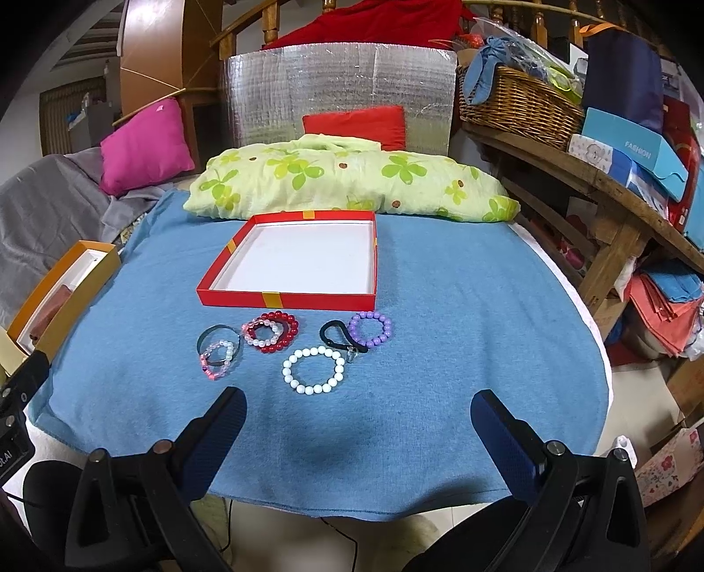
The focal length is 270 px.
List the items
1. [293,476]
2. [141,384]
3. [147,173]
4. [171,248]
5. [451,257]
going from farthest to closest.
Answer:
[147,173] > [171,248] > [451,257] > [141,384] > [293,476]

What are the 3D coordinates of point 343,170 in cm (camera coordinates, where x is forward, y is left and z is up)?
(53.5, 2.9, 30.7)

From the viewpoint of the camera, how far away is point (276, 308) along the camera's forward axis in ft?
1.200

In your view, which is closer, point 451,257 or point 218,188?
point 451,257

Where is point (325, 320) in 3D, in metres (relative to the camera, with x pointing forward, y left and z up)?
(0.350, 0.041, -0.013)

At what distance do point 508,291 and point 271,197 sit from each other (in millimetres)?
520

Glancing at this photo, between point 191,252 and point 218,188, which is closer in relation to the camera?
point 191,252

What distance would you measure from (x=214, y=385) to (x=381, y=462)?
20.8cm

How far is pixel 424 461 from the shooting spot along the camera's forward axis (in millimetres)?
232

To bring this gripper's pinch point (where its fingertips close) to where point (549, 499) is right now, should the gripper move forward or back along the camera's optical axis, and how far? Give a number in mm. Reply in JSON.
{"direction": "back", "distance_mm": 87}

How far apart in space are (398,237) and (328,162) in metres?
0.244

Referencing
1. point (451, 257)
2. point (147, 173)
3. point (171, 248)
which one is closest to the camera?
point (451, 257)

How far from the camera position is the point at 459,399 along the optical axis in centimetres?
27.2

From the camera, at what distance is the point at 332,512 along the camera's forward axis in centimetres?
20.2

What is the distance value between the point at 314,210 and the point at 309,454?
46.4cm

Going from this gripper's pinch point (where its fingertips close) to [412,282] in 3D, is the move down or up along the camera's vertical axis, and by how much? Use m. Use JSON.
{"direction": "up", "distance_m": 0.080}

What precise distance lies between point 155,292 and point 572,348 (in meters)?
0.718

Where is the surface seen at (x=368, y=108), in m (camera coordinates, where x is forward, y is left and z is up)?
(0.886, -0.050, 0.834)

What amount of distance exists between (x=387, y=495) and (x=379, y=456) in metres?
0.042

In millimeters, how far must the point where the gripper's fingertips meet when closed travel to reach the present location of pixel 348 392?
160

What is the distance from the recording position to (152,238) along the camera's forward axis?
0.567m

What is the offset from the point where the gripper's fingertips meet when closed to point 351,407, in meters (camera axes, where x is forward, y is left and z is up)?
(0.140, 0.006, -0.065)

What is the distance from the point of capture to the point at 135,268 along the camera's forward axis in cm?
46.0

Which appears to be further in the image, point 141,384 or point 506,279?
point 506,279

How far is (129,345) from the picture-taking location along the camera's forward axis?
12.23 inches

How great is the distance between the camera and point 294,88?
0.822m

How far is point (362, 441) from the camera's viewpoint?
0.805ft
